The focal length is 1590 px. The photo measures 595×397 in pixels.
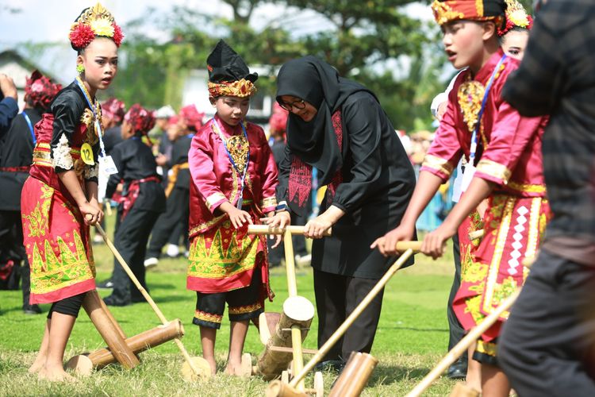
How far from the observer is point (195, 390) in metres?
9.39

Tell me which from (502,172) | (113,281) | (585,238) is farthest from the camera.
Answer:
(113,281)

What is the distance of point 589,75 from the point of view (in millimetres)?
5060

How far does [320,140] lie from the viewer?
9.82 meters

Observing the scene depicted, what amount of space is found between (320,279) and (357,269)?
685mm

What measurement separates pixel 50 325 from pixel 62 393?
136 cm

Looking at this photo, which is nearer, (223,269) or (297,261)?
(223,269)

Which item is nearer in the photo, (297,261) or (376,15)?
(297,261)

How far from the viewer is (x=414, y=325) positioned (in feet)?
50.5

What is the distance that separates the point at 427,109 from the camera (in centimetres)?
7630

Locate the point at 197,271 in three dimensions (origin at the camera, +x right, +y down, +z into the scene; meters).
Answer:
(-0.66, 0.48, 10.55)

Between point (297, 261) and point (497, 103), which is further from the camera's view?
point (297, 261)

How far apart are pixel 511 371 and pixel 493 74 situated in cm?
183

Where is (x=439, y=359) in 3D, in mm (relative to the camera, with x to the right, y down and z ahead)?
(1054, 1196, 11875)

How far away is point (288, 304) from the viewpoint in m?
8.93

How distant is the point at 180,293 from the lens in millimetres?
18773

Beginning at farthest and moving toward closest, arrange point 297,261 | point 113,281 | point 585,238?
point 297,261 > point 113,281 > point 585,238

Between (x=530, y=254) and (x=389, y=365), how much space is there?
4832 millimetres

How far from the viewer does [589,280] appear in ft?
16.8

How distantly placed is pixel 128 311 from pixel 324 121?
7070 millimetres

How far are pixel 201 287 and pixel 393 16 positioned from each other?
3565 centimetres

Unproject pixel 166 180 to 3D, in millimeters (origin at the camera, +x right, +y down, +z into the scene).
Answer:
(-2222, -302, 26986)

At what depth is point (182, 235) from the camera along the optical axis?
26.4m
